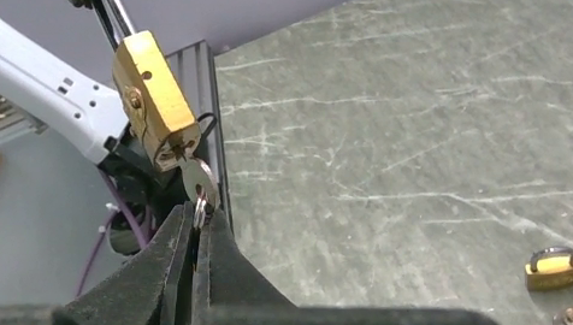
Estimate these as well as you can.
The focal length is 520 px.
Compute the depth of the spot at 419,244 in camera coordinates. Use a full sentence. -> The z-distance from the camera to the spot at 419,244 is 0.490 m.
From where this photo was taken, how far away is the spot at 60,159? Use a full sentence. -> From the viewpoint of this photo, the spot at 60,159 is 0.743 m away.
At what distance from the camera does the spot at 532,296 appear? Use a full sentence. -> From where the picture was taken, the spot at 532,296 is about 0.436 m away.
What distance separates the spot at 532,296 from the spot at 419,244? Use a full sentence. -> As the crow flies, the spot at 532,296 to the spot at 419,244 is 0.096 m.
